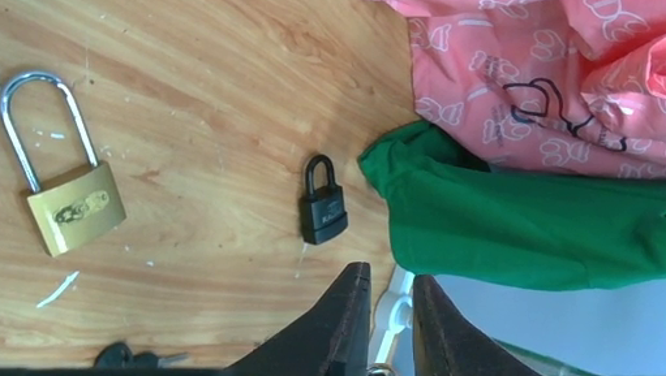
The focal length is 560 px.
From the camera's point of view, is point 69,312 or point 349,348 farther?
point 69,312

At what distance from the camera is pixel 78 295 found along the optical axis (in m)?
0.417

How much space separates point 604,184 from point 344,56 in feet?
1.151

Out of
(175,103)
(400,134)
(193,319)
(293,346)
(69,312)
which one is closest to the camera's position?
(293,346)

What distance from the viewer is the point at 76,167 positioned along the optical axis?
0.397 metres

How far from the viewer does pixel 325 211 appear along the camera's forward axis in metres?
0.588

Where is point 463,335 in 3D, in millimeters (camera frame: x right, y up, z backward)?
(23, -25, -95)

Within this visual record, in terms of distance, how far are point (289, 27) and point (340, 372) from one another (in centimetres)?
47.4

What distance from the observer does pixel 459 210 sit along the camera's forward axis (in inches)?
21.34

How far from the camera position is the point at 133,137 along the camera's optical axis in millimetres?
426

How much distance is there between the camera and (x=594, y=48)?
0.524m

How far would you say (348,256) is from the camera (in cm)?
68.4

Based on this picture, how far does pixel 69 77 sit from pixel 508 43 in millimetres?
475

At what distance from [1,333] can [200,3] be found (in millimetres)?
269

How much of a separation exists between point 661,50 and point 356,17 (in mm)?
298

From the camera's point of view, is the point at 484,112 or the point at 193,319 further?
the point at 484,112

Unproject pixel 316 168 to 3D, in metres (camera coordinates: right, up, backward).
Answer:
(-0.016, 0.020, -0.598)

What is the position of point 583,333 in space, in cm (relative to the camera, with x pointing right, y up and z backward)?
(35.6, -20.7, -75.8)

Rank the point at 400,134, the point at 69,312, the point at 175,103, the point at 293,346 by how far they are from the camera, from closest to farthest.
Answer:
the point at 293,346
the point at 69,312
the point at 175,103
the point at 400,134

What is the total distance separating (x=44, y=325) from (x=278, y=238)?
0.229 m

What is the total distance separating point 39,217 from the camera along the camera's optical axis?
1.215 ft

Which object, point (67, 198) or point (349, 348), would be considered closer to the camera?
point (349, 348)

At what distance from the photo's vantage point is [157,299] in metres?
0.472
